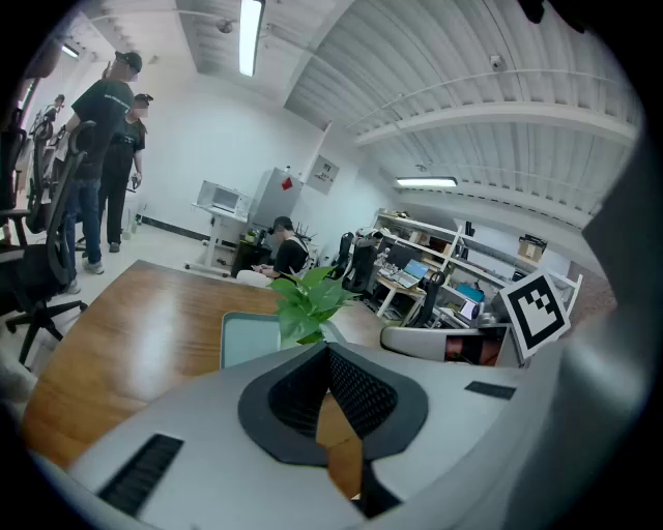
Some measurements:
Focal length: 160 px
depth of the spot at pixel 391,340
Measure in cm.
15 centimetres
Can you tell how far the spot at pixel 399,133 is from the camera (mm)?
1832 millimetres
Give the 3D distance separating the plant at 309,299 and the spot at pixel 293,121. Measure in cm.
324 centimetres
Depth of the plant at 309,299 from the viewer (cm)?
29 centimetres
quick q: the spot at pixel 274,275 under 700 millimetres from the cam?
no
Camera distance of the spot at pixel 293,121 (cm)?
220 centimetres
